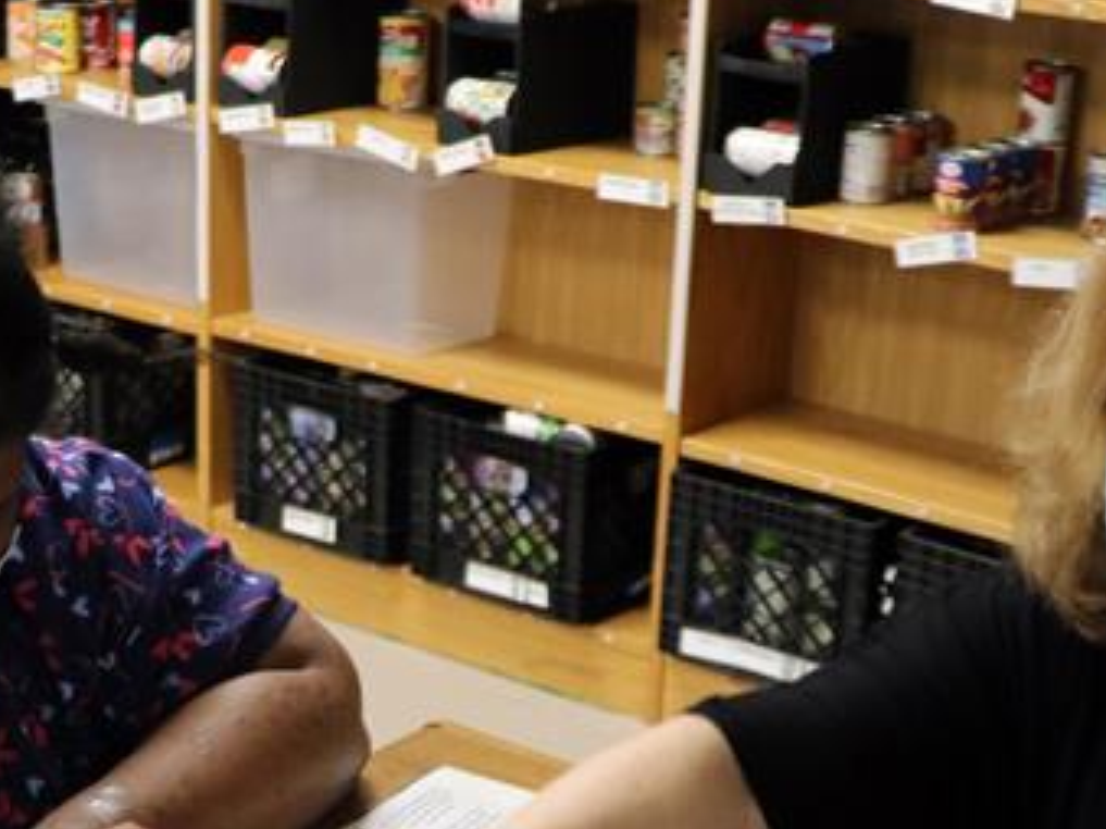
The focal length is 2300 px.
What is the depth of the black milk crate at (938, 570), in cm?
334.6
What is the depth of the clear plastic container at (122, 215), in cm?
432.8
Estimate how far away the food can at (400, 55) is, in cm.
391.8
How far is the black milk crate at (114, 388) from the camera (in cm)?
443.4
